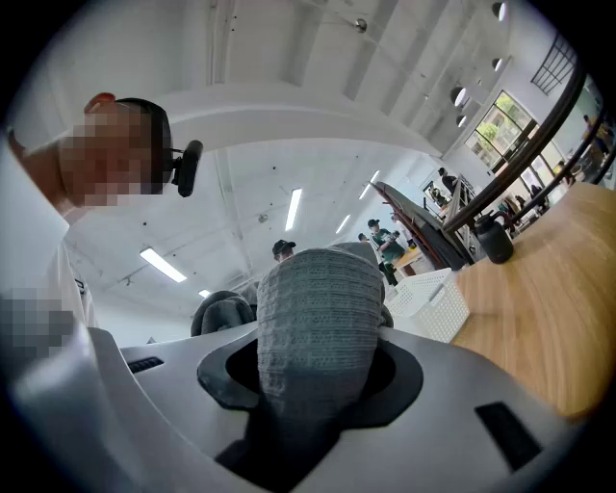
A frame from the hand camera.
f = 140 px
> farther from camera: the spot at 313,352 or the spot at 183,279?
spot at 183,279
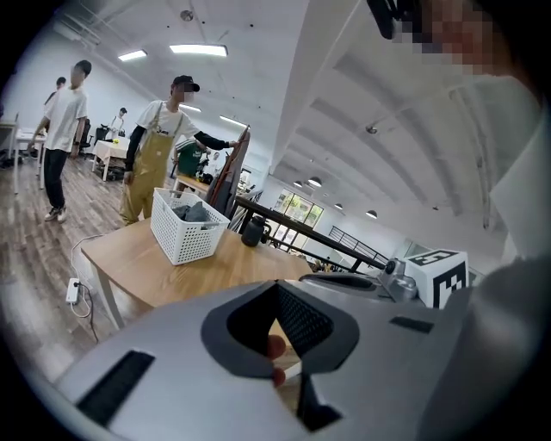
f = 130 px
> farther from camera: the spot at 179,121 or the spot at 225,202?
spot at 225,202
